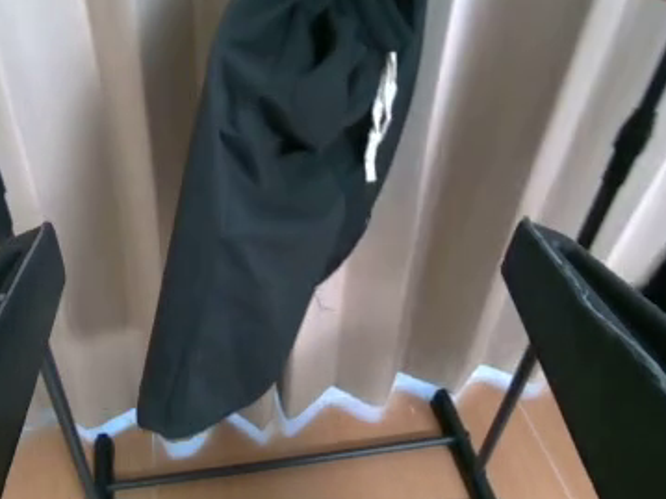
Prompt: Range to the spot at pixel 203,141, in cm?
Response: 42.4 cm

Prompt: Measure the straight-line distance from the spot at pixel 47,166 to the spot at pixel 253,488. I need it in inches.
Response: 31.2 in

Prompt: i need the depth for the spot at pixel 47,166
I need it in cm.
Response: 81.0 cm

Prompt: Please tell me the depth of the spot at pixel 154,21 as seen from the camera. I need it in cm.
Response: 69.3 cm

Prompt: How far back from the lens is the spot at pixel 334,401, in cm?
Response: 141.6 cm

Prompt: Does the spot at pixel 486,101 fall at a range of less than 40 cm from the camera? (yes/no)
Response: no

